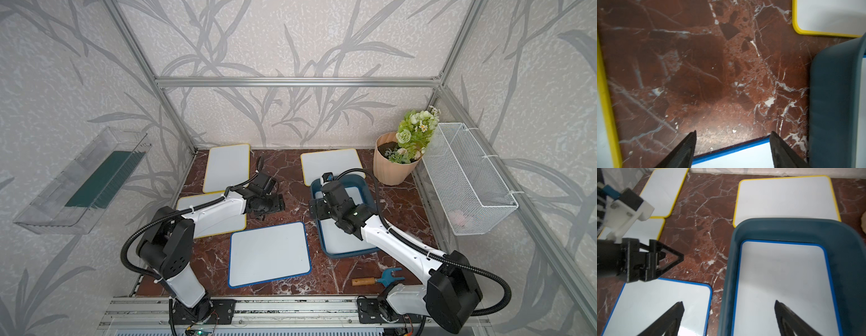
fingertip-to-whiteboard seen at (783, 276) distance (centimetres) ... 18.7
